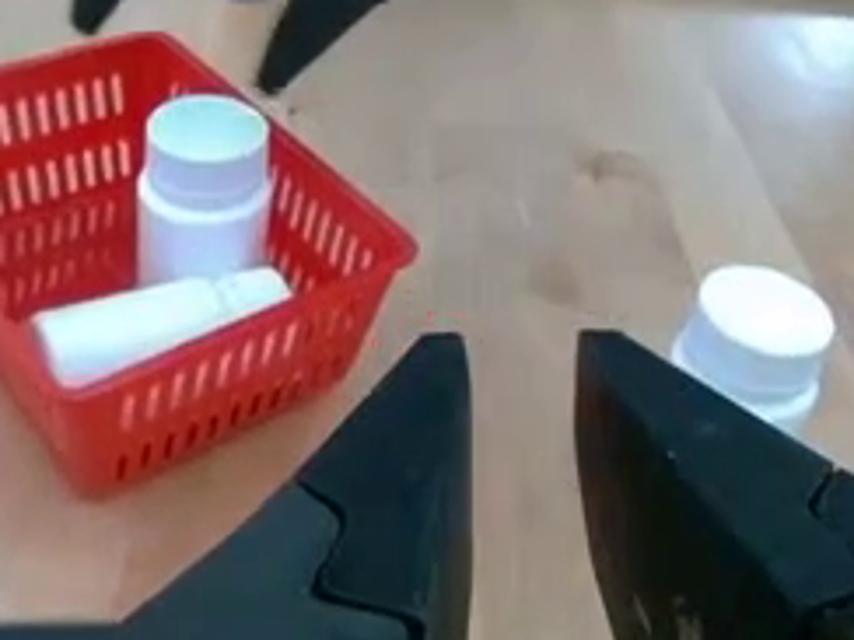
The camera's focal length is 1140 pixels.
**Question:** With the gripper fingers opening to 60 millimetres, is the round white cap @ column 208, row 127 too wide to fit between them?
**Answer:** No.

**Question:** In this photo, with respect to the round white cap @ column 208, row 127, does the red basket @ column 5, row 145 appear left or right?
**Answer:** Left.

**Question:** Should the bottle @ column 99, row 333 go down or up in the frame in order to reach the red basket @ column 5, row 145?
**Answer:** Up.

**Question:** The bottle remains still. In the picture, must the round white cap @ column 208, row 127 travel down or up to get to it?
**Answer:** Down.

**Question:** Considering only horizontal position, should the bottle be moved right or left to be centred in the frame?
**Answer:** Right.

